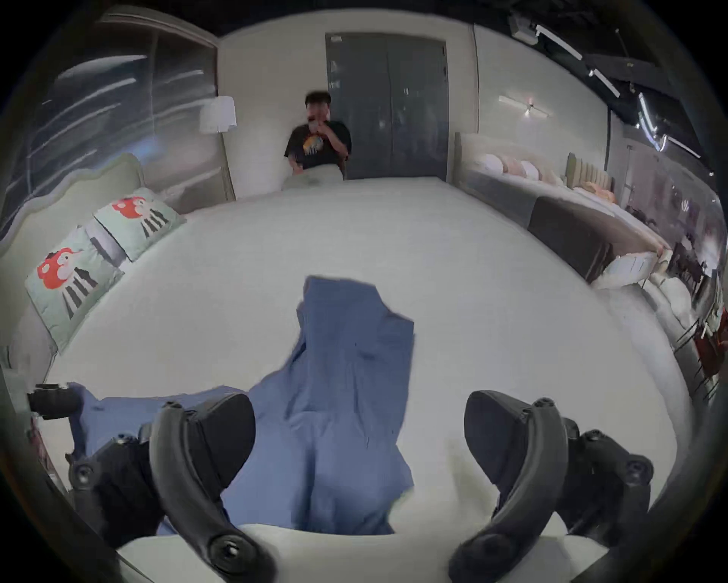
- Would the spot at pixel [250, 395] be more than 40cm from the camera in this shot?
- No
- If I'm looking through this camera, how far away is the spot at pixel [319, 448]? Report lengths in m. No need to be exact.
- It's about 0.15m away.
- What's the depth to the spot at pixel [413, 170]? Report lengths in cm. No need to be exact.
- About 246cm from the camera.
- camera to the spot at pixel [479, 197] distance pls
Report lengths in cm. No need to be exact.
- The depth is 203cm.
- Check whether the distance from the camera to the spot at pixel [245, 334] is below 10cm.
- No
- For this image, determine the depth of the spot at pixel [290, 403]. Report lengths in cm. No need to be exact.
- Approximately 19cm.
